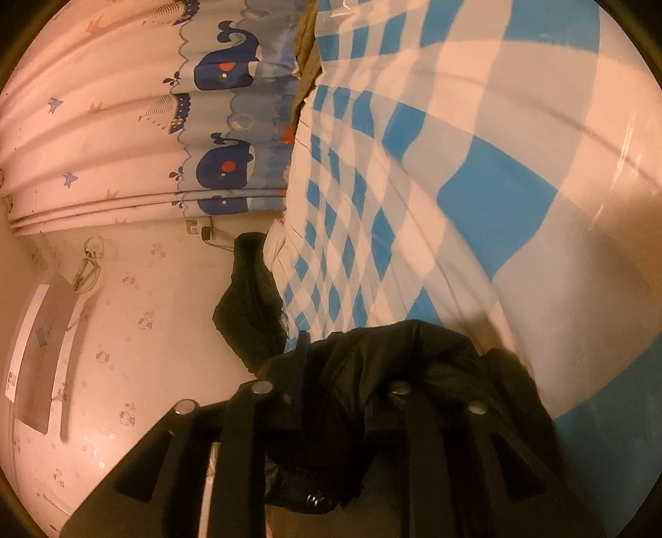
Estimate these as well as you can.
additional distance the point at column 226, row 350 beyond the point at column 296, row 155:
0.486 m
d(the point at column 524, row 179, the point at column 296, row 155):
0.619 m
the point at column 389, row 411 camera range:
0.070 m
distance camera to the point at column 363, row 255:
0.303 m
